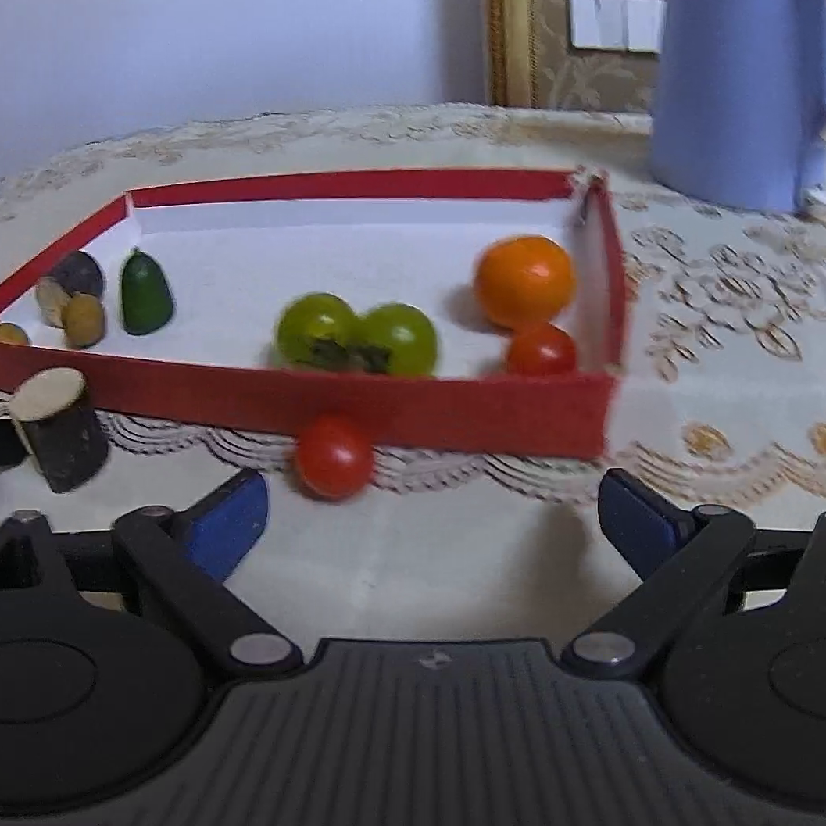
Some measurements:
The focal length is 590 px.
Q: Facing the camera, which way do I nudge the orange at pixel <524, 277> so it gets nearer the blue electric kettle at pixel <750, 110>, my right or left? Answer in JSON.
A: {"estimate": "left"}
Q: To stop the orange at pixel <524, 277> from being pushed sideways into the red cherry tomato at pixel <333, 459>, which side of the orange at pixel <524, 277> should a stopper go on, right or left, as the camera sees it? Answer in JSON.
A: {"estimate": "left"}
Q: If the red cherry tomato at pixel <333, 459> rolls and bumps the blue electric kettle at pixel <750, 110>, does the blue electric kettle at pixel <750, 110> get pushed left or right as the camera sees it? Answer in JSON.
A: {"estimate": "right"}
Q: Someone ordered these by distance from the lens, farthest first: the red cherry tomato at pixel <333, 459>, then the blue electric kettle at pixel <750, 110>. Is that correct or wrong? Answer in JSON.
A: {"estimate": "wrong"}
